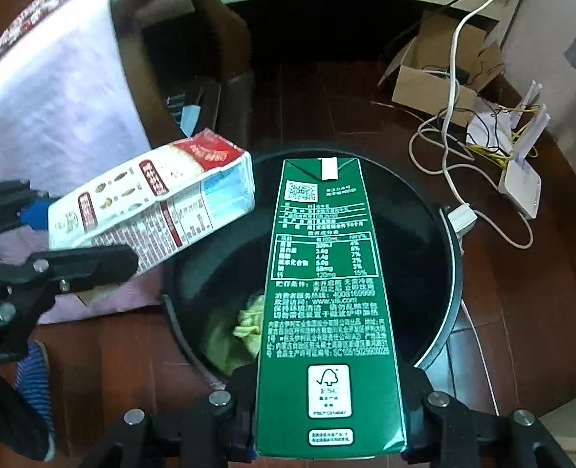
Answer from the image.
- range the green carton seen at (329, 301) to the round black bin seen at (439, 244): 17.6 cm.
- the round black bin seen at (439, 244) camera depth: 22.1 cm.
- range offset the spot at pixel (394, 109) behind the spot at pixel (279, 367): 58.4 cm.
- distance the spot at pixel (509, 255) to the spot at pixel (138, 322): 70.5 cm.
